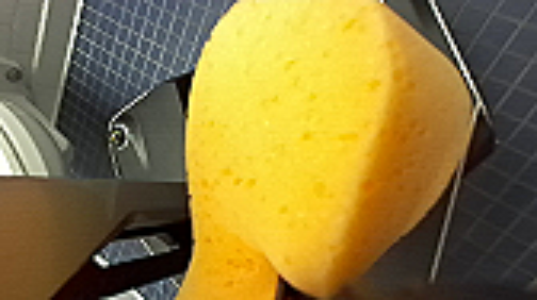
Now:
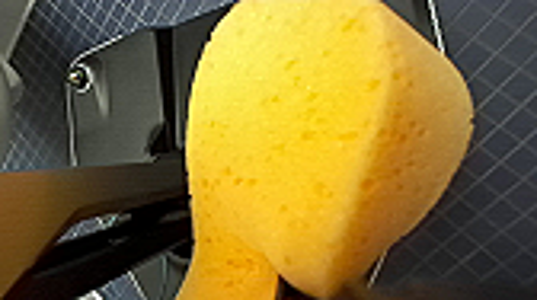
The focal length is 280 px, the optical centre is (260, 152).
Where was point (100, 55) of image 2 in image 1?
[133, 112]
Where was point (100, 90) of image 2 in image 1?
[138, 144]
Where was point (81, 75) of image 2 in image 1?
[119, 134]
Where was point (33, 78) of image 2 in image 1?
[79, 136]
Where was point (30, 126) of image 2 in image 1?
[82, 177]
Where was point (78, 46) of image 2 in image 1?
[112, 100]
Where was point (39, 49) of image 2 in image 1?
[80, 109]
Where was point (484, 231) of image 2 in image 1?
out of view
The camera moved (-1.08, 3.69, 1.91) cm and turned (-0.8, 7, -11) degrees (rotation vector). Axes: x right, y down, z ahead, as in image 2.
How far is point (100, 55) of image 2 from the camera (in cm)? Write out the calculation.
Same point in image 1: (133, 112)
Lens distortion: small
Corrected for the turn = (133, 112) rotated by (0.8, -7, 11) degrees = (100, 77)
Shift in y = 77 - 55 = 22 px
Pixels from centre = 77 - 152 = -75 px
Depth = (focal length * move down - pixels from centre * move ahead) / shift = (280 * 3.69 - (-75) * 1.91) / 22 = (1033.2 - (-143.25)) / 22 = 1176.45 / 22 = 53.5 cm
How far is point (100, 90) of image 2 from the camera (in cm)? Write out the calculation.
Same point in image 1: (138, 144)
Lens distortion: small
Corrected for the turn = (138, 144) rotated by (0.8, -7, 11) degrees = (99, 111)
Shift in y = 111 - 90 = 21 px
Pixels from centre = 111 - 152 = -41 px
Depth = (focal length * move down - pixels from centre * move ahead) / shift = (280 * 3.69 - (-41) * 1.91) / 21 = (1033.2 - (-78.31)) / 21 = 1111.51 / 21 = 52.9 cm
